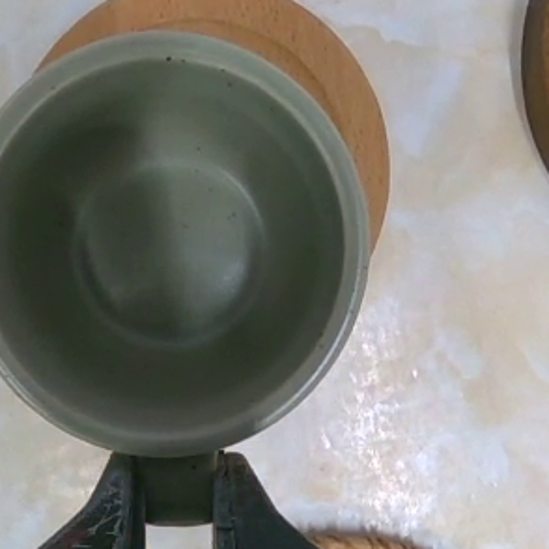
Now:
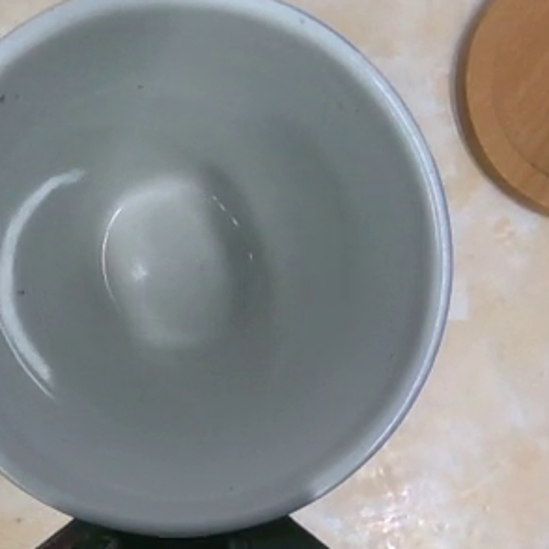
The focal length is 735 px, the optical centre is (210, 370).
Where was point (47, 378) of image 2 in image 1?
moved
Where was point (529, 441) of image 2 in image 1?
out of view
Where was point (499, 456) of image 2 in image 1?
out of view
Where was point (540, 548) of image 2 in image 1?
out of view
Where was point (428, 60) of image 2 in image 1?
out of view
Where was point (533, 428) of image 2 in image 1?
out of view
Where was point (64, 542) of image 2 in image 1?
on the gripper
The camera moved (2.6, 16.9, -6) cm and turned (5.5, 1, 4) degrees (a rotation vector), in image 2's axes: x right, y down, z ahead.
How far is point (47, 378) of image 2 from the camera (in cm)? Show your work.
Same point in image 1: it moved, so can't triangulate
Estimated depth ~ 10.9 cm
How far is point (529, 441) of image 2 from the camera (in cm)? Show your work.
Same point in image 1: out of view, so can't triangulate
Estimated depth ~ 25.2 cm
